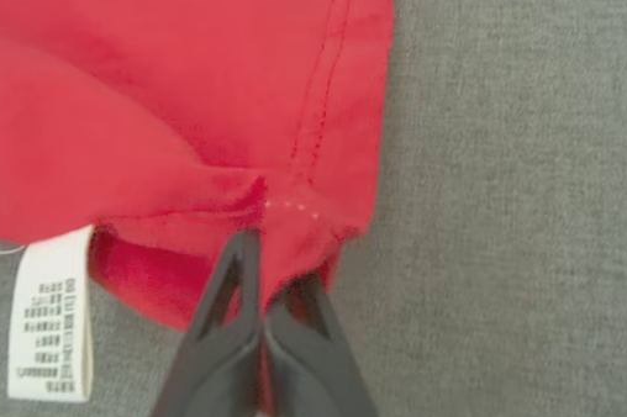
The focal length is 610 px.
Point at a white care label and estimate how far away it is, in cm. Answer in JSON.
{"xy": [51, 331], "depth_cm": 11.5}
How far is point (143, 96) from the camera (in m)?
0.181
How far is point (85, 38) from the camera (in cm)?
19.7
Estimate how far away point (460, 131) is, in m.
0.168
